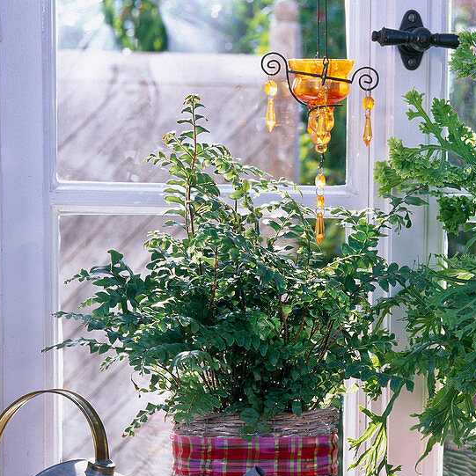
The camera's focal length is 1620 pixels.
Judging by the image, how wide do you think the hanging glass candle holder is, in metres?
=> approx. 0.12 m
